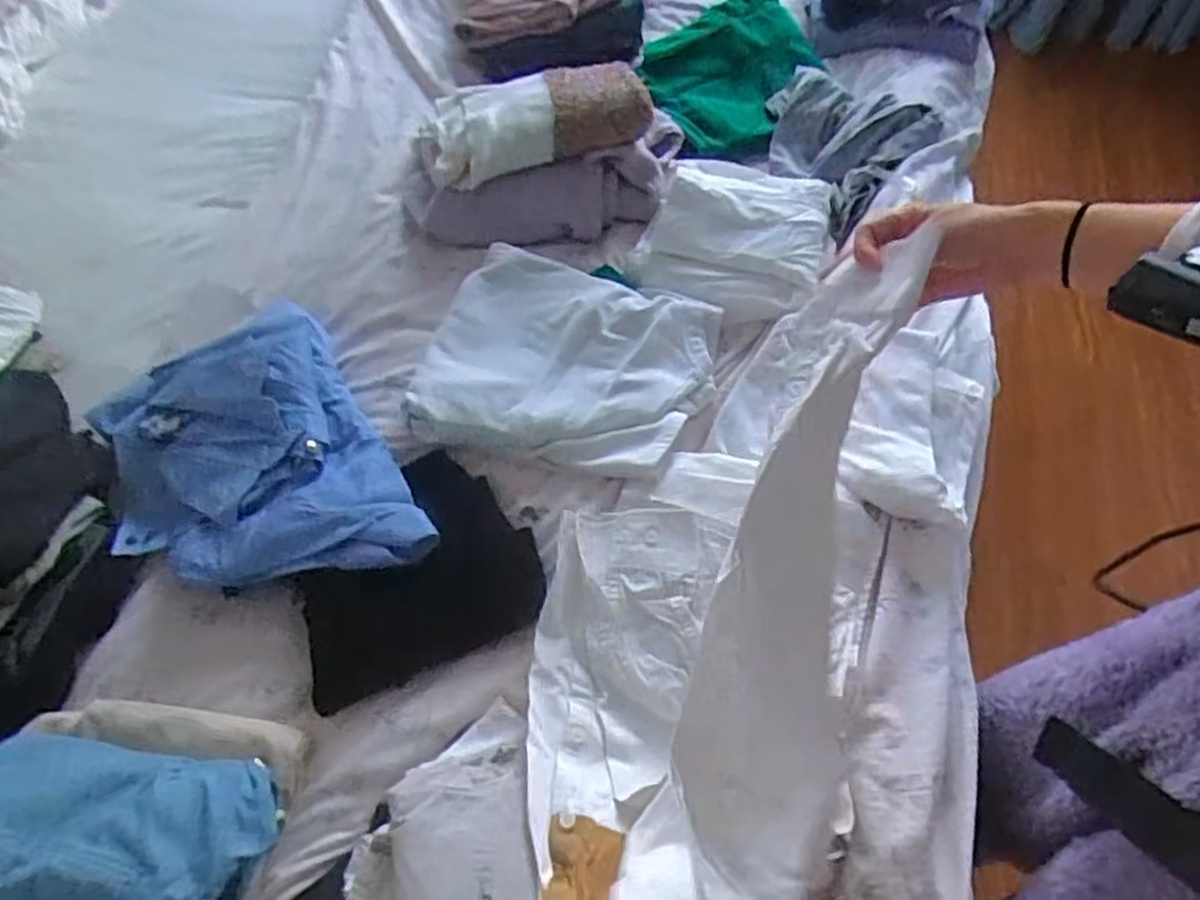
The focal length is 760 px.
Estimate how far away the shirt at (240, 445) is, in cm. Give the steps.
Opposite edges: (113, 554), (368, 417)
Actual size ≈ 30.7 cm
Apparent size = sqrt((368 - 113)^2 + (554 - 417)^2) = 289 px
Depth = focal length * actual size / apparent size = 760 * 30.7 / 289 = 80.7 cm
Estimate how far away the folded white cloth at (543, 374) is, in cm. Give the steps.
Opposite edges: (433, 335), (696, 413)
Actual size ≈ 30.8 cm
Apparent size = sqrt((696 - 433)^2 + (413 - 335)^2) = 274 px
Depth = focal length * actual size / apparent size = 760 * 30.8 / 274 = 85.4 cm
